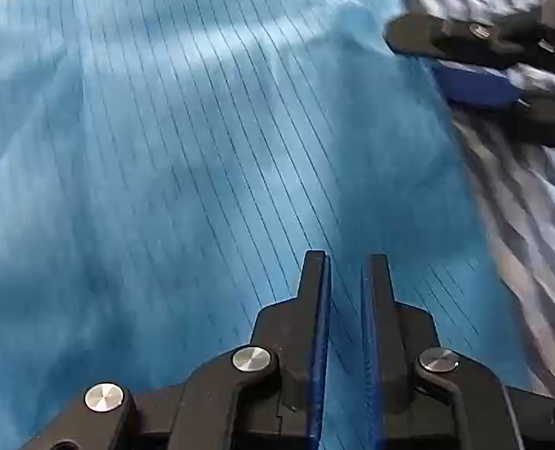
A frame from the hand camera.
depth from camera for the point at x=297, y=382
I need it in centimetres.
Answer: approx. 8.3 centimetres
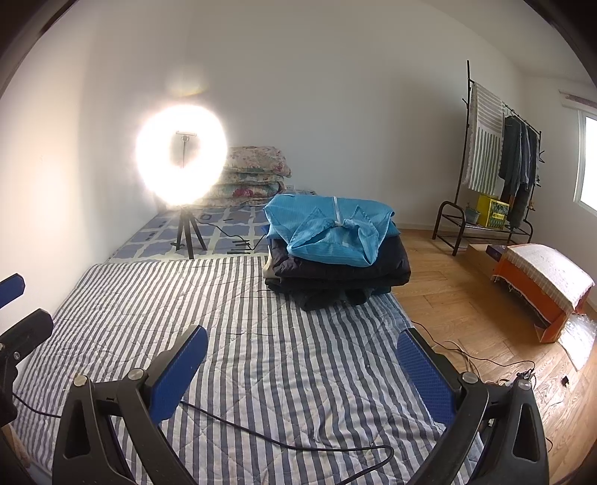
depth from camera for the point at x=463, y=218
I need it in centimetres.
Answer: approx. 141.1 centimetres
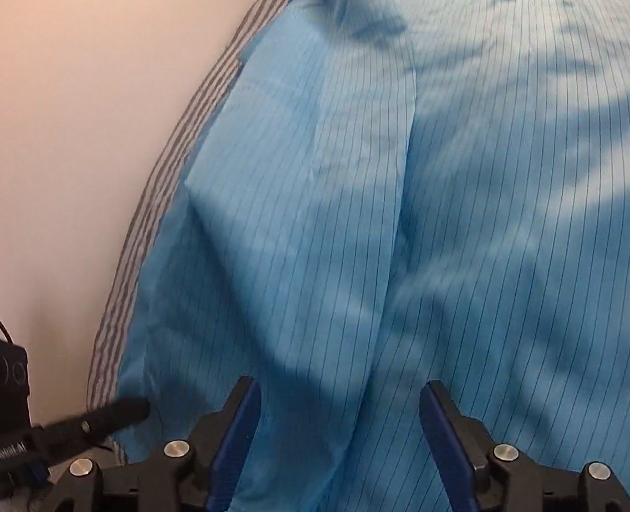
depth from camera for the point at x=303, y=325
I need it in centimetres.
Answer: approx. 14.9 centimetres
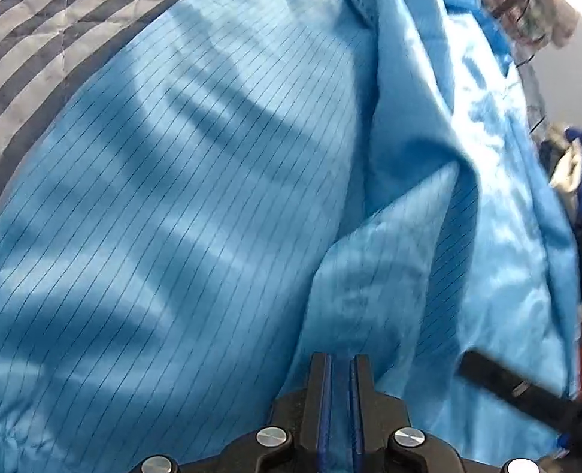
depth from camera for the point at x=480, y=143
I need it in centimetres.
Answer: approx. 38.4 centimetres
